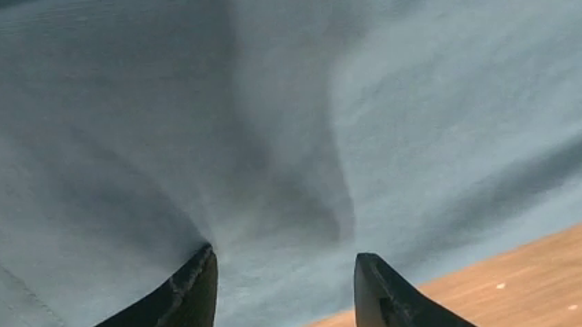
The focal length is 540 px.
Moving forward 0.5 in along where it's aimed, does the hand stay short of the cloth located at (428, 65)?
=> Yes
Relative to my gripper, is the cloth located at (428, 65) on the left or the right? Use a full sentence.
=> Compared with the jaws, the cloth located at (428, 65) is off to the right.
